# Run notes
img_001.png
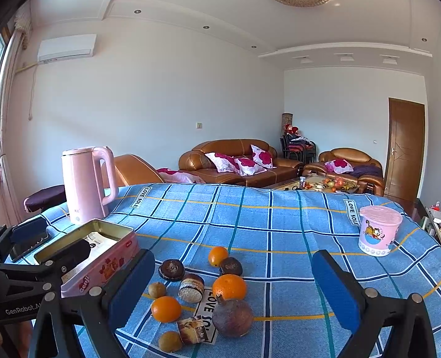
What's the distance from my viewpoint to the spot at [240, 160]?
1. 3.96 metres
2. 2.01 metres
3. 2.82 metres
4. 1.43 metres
3. 2.82 metres
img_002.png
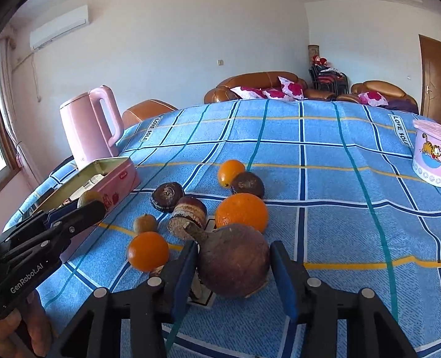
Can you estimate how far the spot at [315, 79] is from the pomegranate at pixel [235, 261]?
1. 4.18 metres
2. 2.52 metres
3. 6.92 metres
1. 4.18 metres
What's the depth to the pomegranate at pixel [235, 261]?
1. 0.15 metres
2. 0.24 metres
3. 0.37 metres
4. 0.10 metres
4. 0.10 metres
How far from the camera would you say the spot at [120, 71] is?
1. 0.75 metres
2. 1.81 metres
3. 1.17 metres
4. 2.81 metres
2. 1.81 metres
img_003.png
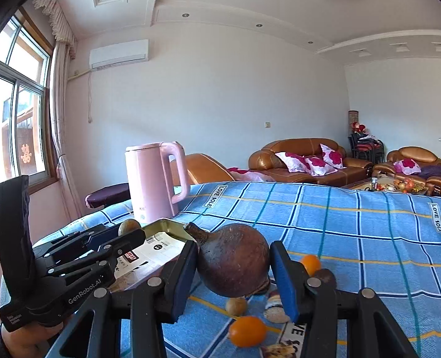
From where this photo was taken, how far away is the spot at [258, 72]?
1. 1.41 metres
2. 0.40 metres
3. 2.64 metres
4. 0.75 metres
3. 2.64 metres
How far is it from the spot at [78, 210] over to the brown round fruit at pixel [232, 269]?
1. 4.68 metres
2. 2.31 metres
2. 2.31 metres
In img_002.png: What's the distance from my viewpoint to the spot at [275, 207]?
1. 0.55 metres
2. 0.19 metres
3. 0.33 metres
2. 0.19 metres
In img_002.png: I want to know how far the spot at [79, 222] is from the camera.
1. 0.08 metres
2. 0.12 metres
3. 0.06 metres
2. 0.12 metres
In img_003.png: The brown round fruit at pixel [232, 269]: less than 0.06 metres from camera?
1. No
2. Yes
1. No
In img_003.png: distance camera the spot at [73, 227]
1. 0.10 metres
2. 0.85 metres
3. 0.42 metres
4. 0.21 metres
3. 0.42 metres
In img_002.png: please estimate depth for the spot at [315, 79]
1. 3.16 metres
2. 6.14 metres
1. 3.16 metres
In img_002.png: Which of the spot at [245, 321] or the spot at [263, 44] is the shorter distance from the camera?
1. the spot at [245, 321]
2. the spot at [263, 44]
1. the spot at [245, 321]
